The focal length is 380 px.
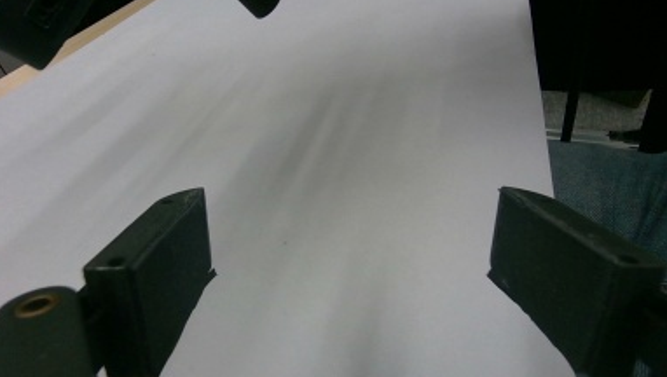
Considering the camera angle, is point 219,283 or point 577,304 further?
point 219,283

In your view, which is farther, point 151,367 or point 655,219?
point 655,219

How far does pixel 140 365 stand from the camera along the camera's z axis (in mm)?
68

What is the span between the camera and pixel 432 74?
1.151 feet

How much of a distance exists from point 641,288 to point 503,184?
0.19 m

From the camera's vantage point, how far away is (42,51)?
145 mm

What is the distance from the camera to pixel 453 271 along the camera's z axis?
20.4 centimetres

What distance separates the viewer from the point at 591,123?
3.578ft

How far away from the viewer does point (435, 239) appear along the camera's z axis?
21.9cm

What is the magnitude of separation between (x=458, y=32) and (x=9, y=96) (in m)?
0.47

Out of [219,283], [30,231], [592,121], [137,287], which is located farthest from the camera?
[592,121]

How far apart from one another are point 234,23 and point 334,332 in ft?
1.41

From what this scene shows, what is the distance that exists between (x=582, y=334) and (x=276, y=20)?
0.49 meters

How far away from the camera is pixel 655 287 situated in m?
0.07

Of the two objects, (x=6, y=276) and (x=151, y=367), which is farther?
(x=6, y=276)

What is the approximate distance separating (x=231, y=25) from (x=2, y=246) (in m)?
0.36

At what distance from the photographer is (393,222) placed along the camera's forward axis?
230mm

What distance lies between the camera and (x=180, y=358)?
178 mm

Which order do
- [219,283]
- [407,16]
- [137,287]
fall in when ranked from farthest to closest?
[407,16] → [219,283] → [137,287]

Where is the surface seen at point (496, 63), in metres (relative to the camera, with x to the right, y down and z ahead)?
(0.150, -0.115, 0.351)

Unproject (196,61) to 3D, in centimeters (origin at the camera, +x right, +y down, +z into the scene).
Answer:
(-15.1, -13.9, 40.8)

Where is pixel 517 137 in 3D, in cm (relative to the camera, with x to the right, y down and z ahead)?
(13.3, -3.7, 27.6)

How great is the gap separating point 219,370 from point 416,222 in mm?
133
